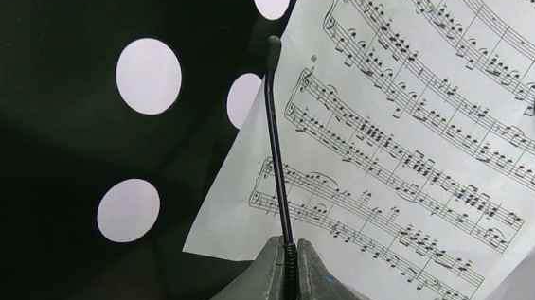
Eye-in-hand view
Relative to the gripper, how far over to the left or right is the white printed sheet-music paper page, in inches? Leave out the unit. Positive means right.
3.0
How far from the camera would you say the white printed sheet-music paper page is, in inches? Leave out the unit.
8.3
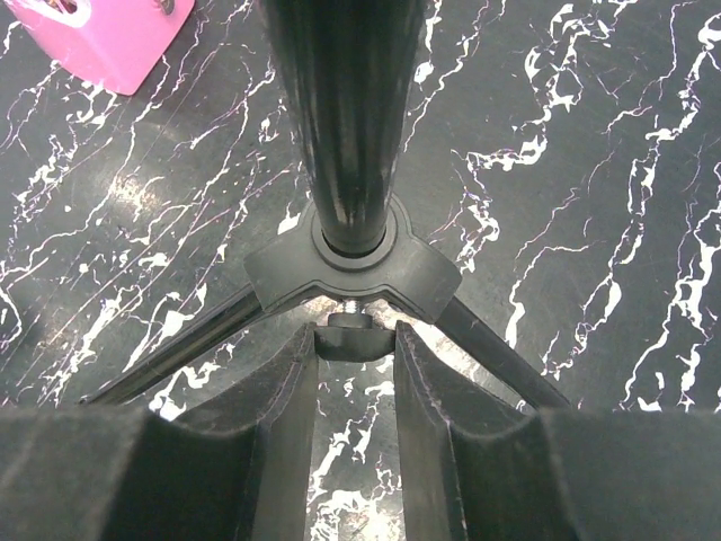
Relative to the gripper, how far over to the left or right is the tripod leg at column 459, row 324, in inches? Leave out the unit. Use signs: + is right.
1.4
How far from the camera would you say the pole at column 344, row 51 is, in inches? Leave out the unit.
2.2
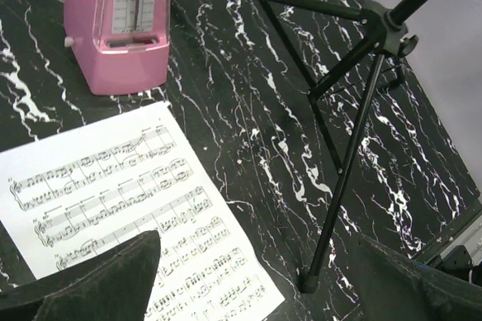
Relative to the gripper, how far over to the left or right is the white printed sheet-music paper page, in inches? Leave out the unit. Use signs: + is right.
-7.3
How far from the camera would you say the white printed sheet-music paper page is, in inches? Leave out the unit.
13.3
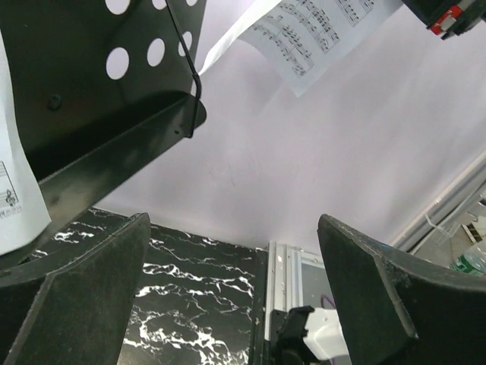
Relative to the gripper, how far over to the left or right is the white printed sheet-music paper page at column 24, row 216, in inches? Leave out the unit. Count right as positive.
-4.3
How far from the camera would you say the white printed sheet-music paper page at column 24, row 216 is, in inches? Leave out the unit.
6.0
